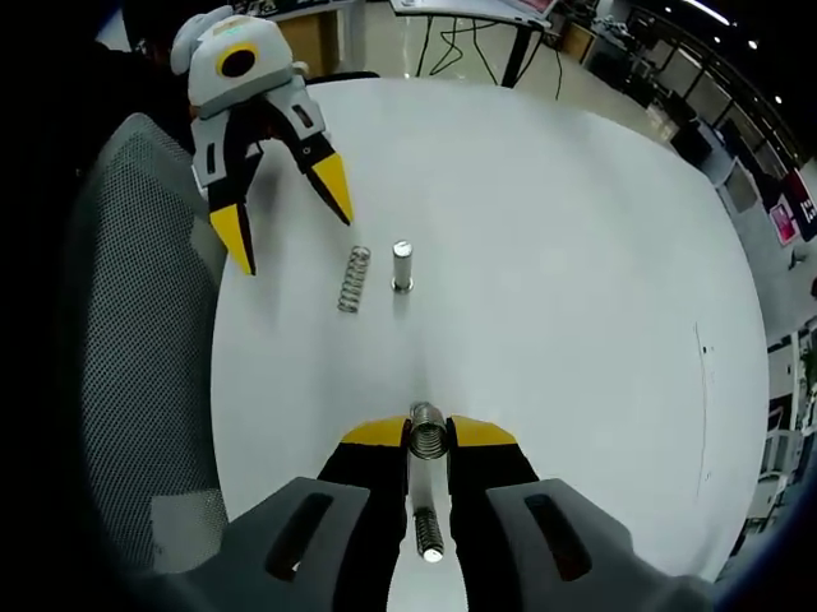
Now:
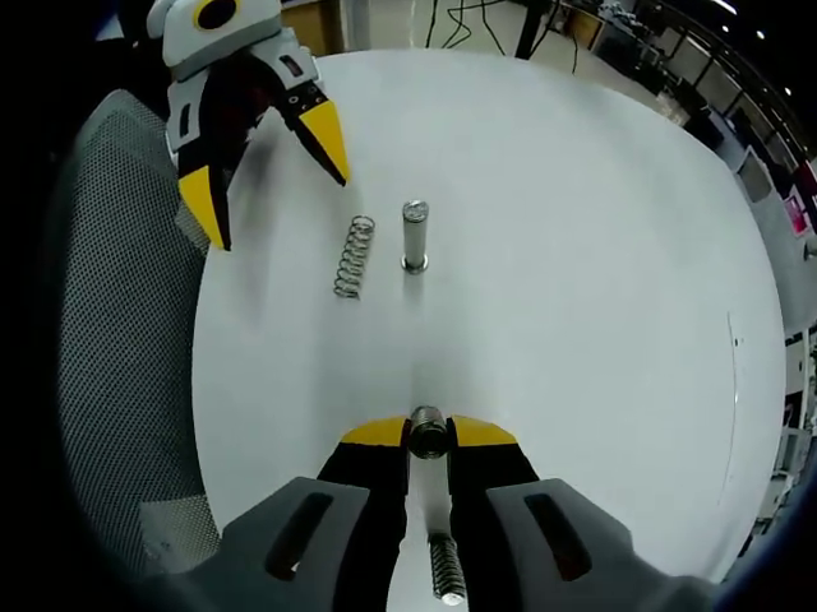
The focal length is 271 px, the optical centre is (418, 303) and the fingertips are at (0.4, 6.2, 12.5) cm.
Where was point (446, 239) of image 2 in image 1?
[434, 259]
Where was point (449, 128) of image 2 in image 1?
[437, 160]
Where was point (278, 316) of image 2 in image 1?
[290, 328]
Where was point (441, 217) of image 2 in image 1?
[429, 240]
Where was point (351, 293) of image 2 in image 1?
[352, 309]
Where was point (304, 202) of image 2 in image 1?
[310, 228]
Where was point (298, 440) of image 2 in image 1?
[303, 439]
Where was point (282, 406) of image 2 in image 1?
[292, 405]
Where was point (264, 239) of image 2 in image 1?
[275, 260]
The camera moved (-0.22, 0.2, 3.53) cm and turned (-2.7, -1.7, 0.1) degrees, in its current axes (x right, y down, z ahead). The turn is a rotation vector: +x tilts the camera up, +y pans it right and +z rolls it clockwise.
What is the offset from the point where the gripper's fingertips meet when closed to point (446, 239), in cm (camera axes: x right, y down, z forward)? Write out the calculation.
Same point in image 1: (434, 259)
Lens distortion: too large to triangulate
Depth ≈ 17.3 cm
Right of the camera = (x − centre x) × depth ÷ focal length = (446 − 418) × 17.3 ÷ 271 = 1.8 cm
Down from the camera = (y − centre y) × depth ÷ focal length = (239 − 303) × 17.3 ÷ 271 = -4.1 cm
From the fingertips = (right, down, depth) − fingertips = (1.8, -4.1, 17.3) − (0.4, 6.2, 12.5) = (1.4, -10.3, 4.8) cm
Between the fingers? no
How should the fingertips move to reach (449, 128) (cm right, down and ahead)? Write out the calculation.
Same point in image 1: (437, 160)
Lens distortion: too large to triangulate
Depth ≈ 21.0 cm
Right of the camera ≈ 2.9 cm
Down from the camera ≈ -16.1 cm
From the fingertips = (right, down, depth) − fingertips = (2.9, -16.1, 21.0) − (0.4, 6.2, 12.5) = (2.5, -22.3, 8.5) cm
Between the fingers? no
